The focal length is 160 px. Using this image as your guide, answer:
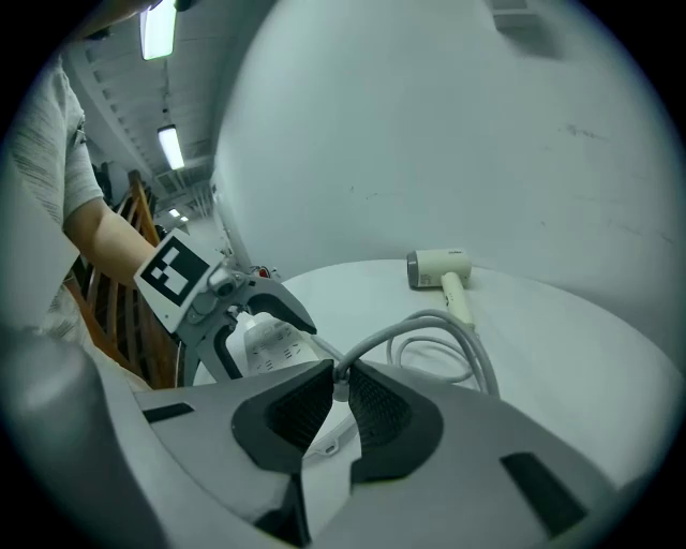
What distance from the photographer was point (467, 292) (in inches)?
10.42

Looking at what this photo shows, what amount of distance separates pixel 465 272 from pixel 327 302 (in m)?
0.278

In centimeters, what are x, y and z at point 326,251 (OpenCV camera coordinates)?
(-8.5, -12.1, 75.1)

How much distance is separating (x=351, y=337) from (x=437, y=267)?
195 mm

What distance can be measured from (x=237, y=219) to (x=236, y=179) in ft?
1.989

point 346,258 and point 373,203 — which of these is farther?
point 346,258

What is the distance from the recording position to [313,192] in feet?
2.052

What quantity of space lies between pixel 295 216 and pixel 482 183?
2.613ft

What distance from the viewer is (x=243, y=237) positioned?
1851 millimetres

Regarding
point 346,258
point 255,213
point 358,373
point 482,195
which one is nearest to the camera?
point 358,373

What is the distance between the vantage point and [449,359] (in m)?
0.174

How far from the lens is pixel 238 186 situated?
128.6 cm

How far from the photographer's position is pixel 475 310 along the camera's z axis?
22.4 centimetres

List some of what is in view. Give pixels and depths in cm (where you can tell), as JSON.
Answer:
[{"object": "grey cable", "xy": [450, 334]}, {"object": "cream hair dryer", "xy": [440, 269], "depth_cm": 26.7}, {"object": "small white plug", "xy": [341, 387]}]

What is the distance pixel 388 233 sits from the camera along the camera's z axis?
1.545ft

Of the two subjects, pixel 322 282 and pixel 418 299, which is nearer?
pixel 418 299

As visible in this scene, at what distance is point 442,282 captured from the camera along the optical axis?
268mm

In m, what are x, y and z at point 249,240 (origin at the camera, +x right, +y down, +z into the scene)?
(-1.112, -0.426, 1.710)
